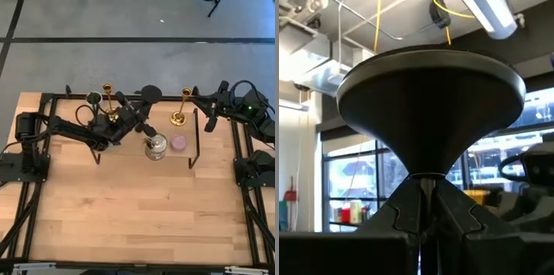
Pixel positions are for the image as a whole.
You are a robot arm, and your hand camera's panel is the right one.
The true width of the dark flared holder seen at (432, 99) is five centimetres.
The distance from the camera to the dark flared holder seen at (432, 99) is nine centimetres.
